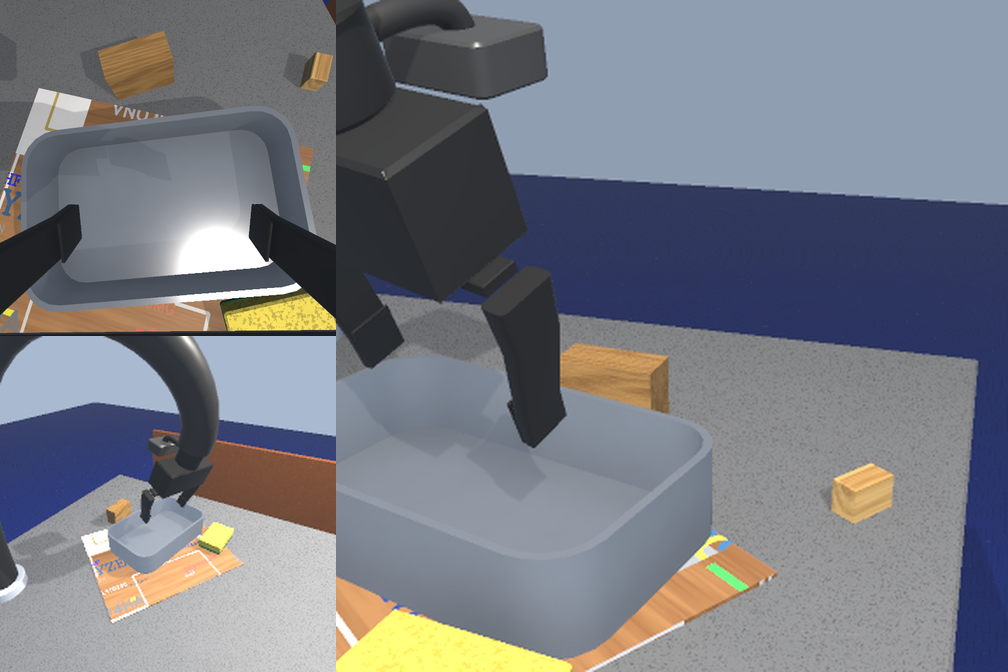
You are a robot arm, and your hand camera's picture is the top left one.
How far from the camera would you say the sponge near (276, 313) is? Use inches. 7.2 in
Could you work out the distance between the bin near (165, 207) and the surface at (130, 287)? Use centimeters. 7.8 cm
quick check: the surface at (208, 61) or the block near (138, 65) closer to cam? The block near (138, 65)
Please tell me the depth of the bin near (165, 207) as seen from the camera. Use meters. 0.223 m
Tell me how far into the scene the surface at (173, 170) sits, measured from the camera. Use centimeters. 22.8 cm
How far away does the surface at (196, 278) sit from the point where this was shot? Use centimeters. 19.6 cm
